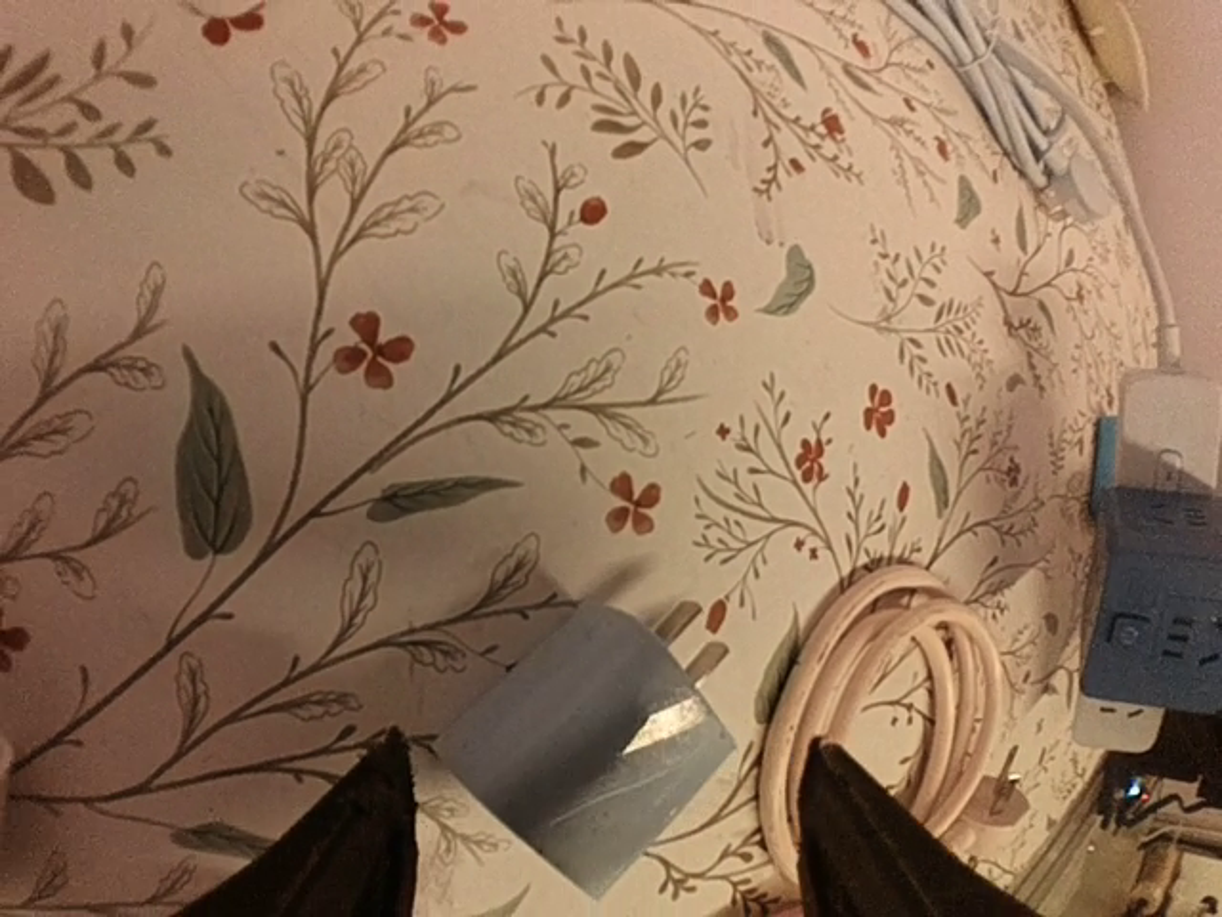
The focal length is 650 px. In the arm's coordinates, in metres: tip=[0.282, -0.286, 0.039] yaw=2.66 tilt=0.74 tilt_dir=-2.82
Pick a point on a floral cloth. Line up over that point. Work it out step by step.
Floral cloth: at (434, 325)
Going straight down, the gripper lands at: (578, 760)
Offset right in the picture ≈ -0.017 m
Offset up in the picture ≈ 0.077 m
Picture right, in the arm's axes = (cos(yaw), sin(yaw)) = (cos(2.66), sin(2.66)) = (-0.886, 0.463)
Picture up, in the arm's axes = (-sin(yaw), cos(yaw)) = (-0.463, -0.886)
Move = offset right * picture right + offset up * picture up = -0.017 * (-0.886, 0.463) + 0.077 * (-0.463, -0.886) = (-0.021, -0.076) m
New position = tip + move = (0.282, -0.286) + (-0.021, -0.076) = (0.261, -0.362) m
Length of the move = sqrt((-0.021)^2 + (-0.076)^2) = 0.079 m
Lined up before the move (within 0.02 m)? 0.079 >= 0.02, so no
